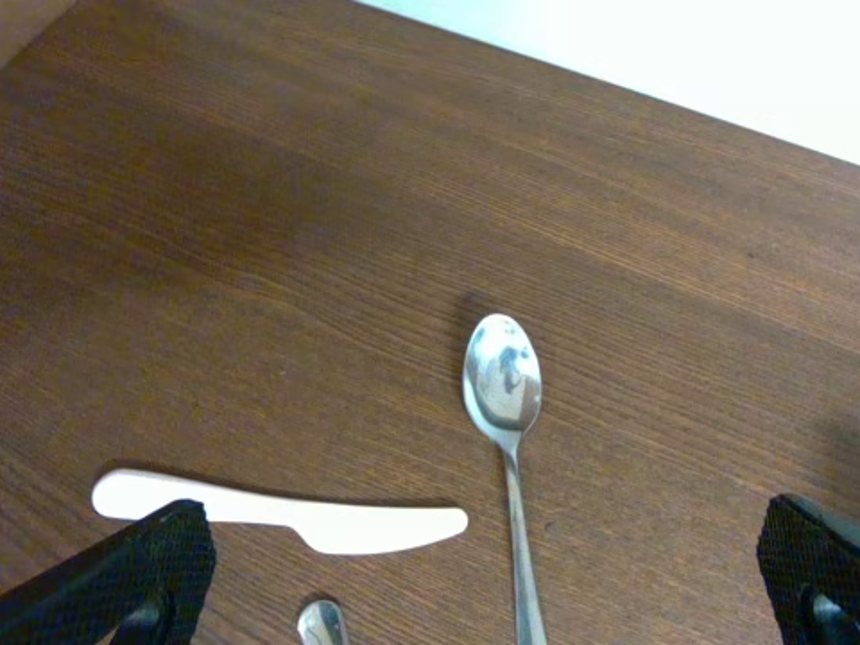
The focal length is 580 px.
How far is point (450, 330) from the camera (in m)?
0.33
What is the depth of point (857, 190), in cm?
39.1
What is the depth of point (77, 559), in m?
0.07
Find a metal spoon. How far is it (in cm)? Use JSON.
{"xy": [502, 373], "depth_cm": 29.6}
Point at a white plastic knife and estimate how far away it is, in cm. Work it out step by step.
Pixel: (343, 529)
Edge pixels: (92, 495), (446, 537)
Apparent size = √((446 - 92)² + (537 - 495)²) = 356 px
Physical size ≈ 16.9 cm
Distance = focal length · physical size / apparent size = 580 · 16.9 / 356 = 27.5 cm
